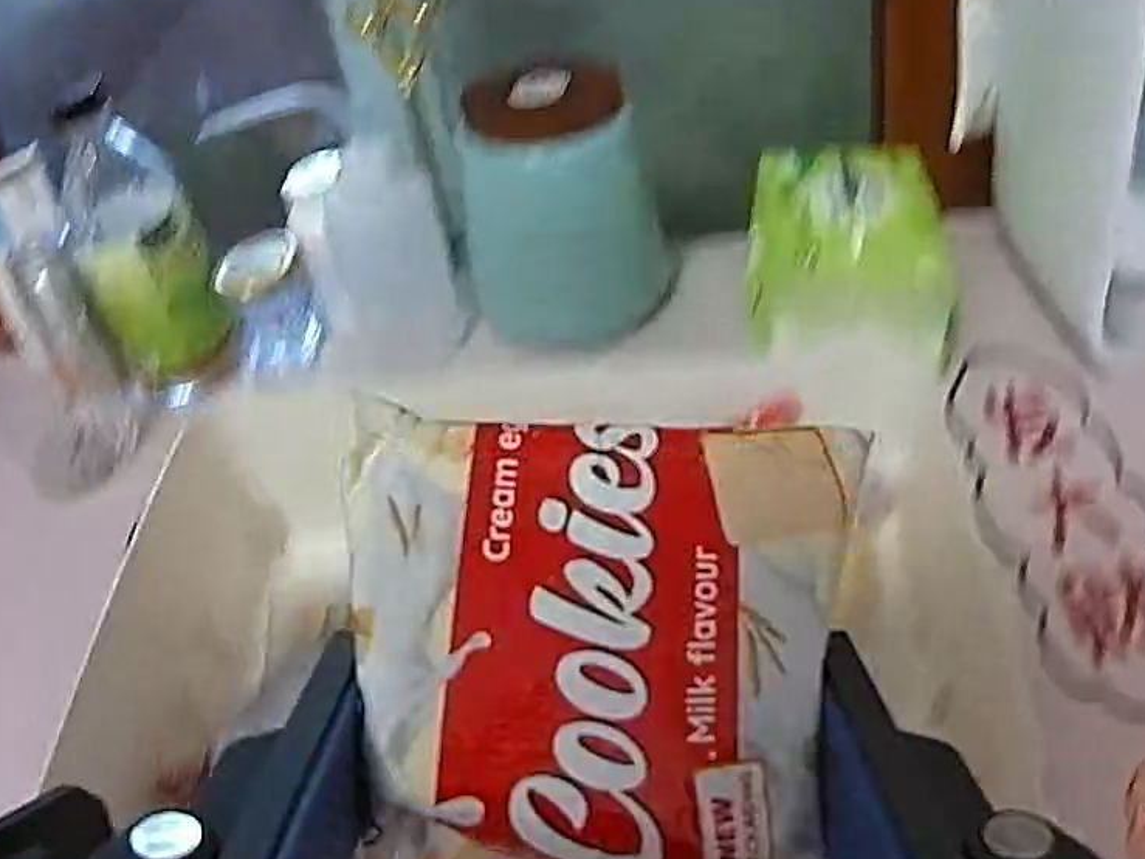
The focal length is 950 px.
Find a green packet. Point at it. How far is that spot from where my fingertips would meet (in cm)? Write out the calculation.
Where the fingertips would meet: pixel (596, 666), depth ≈ 12.9 cm
Green packet: pixel (846, 230), depth ≈ 45.8 cm
Forward = object depth − fingertip depth = 45.8 − 12.9 = 32.9 cm
Right of the fingertips ≈ 12.9 cm
Down from the fingertips ≈ -12.4 cm
Distance = √(forward² + right² + down²) = √(32.9² + 12.9² + (-12.4)²) = 37.5 cm
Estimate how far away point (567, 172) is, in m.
0.47
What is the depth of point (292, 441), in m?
0.41
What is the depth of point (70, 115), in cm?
44.2
